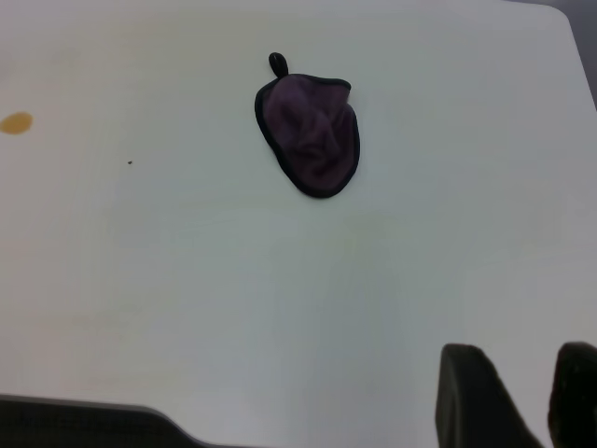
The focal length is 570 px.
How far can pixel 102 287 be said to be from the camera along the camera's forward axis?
511 mm

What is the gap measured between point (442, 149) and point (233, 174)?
0.230 m

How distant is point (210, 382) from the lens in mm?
472

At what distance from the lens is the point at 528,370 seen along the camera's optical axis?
49.7 cm

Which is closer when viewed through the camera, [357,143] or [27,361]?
[27,361]

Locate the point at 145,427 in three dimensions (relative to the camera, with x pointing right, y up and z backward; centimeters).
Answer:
(-11.5, -15.6, -44.8)

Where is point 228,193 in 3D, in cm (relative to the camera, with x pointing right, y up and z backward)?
(-6.6, 3.6, -57.4)

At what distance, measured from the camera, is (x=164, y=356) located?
48.2 cm

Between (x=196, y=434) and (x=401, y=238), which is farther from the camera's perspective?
(x=401, y=238)

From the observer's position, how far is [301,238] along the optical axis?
1.809 feet

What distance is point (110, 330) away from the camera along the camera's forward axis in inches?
19.31

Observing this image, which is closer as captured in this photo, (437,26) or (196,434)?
(196,434)

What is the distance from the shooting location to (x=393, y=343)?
0.501 meters

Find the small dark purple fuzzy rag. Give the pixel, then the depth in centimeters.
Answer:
[313, 133], 58.1 centimeters

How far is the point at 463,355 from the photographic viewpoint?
11.6 cm

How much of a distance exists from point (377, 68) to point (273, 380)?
0.398 metres

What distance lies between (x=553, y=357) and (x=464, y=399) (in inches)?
18.10

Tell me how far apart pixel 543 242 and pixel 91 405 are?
442 mm
